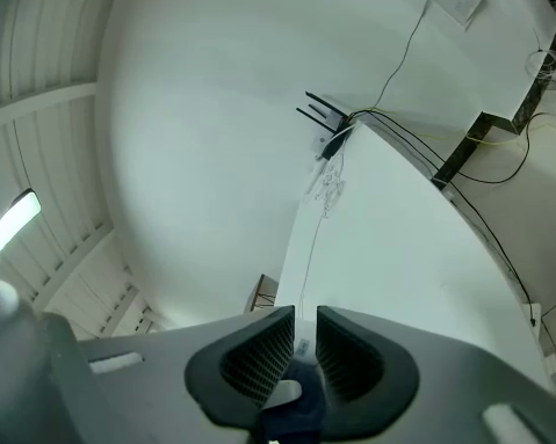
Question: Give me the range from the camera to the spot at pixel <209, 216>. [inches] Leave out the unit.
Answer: 53.0

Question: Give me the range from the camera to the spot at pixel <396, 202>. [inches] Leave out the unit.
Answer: 7.5

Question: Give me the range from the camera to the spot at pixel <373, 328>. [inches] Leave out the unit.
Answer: 2.7

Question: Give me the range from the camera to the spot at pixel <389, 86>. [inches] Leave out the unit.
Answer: 22.7

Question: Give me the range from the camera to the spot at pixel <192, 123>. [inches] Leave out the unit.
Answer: 37.4

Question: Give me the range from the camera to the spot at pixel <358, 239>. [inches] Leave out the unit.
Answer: 9.9

